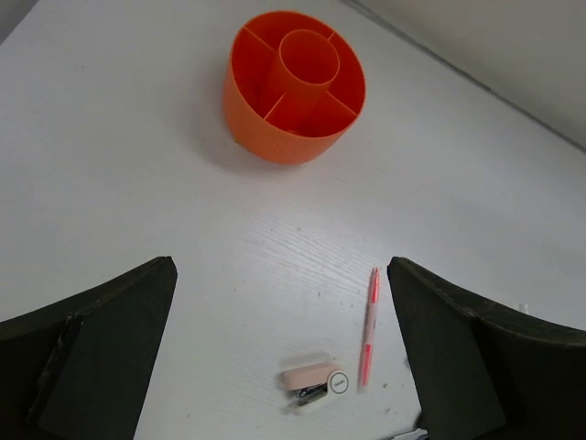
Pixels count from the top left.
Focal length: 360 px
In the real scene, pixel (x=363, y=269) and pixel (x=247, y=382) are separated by 18.6cm, point to point.
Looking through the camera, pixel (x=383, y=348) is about 42.4cm away.
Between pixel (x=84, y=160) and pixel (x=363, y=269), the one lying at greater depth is pixel (x=363, y=269).
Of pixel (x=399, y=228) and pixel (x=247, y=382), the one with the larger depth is pixel (x=399, y=228).
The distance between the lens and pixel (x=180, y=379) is 35.0cm.
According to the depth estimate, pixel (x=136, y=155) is 38.6cm from the camera.
